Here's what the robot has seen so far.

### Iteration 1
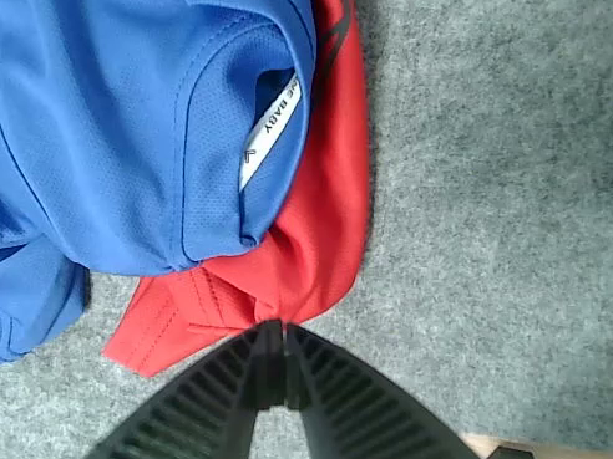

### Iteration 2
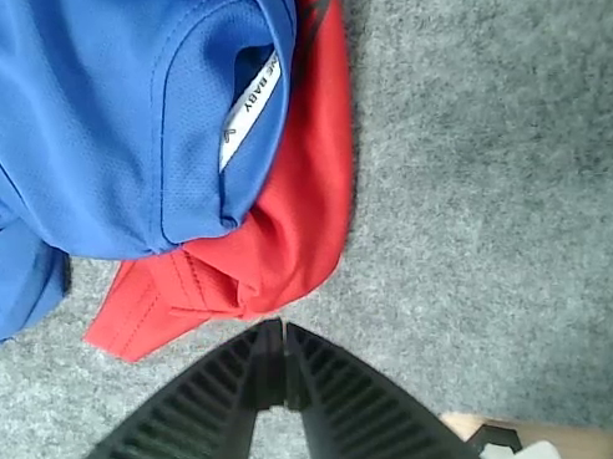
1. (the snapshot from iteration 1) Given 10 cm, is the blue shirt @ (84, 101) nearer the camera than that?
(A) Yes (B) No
B
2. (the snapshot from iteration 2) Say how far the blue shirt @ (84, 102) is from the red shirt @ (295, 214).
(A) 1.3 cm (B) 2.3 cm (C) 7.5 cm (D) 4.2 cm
C
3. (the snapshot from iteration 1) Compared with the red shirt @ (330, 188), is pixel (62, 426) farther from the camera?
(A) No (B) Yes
B
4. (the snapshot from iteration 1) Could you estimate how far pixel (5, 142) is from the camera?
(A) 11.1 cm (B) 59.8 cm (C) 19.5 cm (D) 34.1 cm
C
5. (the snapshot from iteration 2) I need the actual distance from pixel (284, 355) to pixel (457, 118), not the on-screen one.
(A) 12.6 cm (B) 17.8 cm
A
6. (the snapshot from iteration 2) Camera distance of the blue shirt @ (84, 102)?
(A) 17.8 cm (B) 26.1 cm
A
